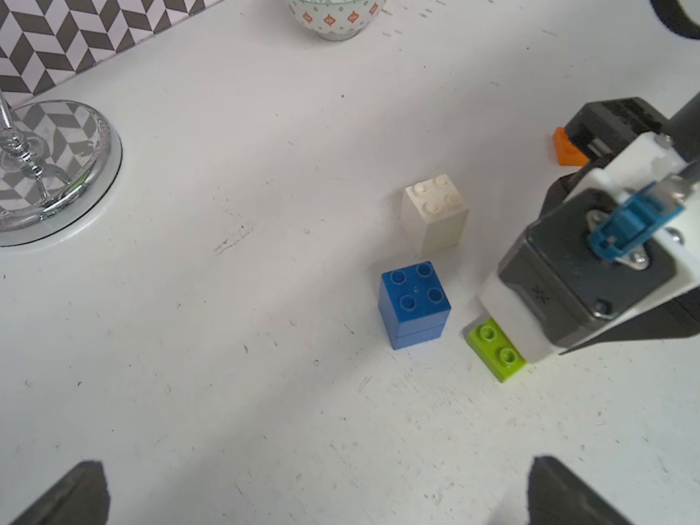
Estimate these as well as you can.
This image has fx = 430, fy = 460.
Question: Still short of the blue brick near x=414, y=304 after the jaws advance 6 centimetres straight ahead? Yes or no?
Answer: Yes

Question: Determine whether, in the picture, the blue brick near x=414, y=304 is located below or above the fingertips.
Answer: Above

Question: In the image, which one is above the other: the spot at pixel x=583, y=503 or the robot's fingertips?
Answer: The robot's fingertips

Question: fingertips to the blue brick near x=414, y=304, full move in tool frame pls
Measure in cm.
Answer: Right 7.0 centimetres, down 6.3 centimetres, forward 13.6 centimetres

